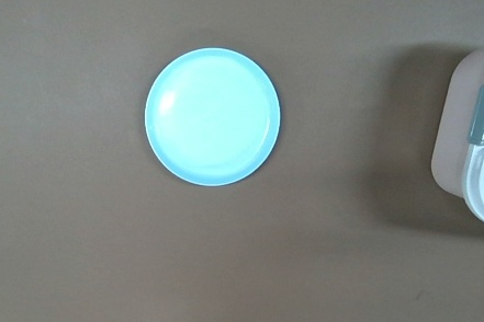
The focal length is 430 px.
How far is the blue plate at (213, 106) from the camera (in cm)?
58.1
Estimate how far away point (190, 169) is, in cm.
60.7
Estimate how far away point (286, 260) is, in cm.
64.3
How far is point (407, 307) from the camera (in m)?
0.653
